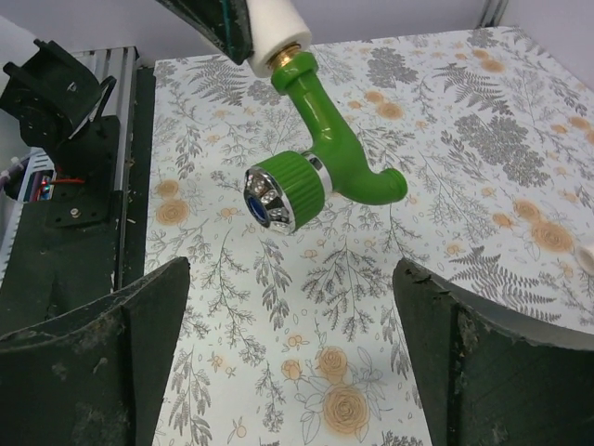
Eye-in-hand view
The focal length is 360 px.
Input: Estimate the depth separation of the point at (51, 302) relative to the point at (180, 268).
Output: about 9.0 inches
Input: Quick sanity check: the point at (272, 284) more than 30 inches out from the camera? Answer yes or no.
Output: no
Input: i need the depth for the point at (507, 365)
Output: about 2.9 inches
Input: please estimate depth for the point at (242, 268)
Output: about 15.6 inches
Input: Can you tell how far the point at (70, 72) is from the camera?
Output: about 14.8 inches
